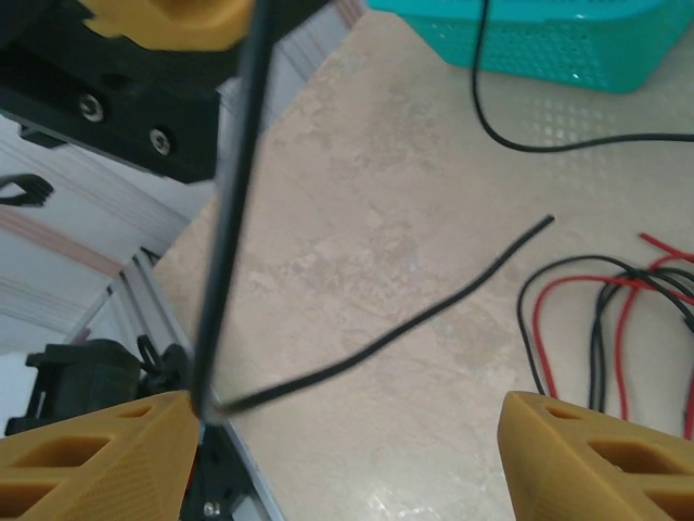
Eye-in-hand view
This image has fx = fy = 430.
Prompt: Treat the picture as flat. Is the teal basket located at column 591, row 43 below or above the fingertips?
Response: above

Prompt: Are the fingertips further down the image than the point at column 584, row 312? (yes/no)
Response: yes

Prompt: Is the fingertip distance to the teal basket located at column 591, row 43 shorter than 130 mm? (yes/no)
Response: no

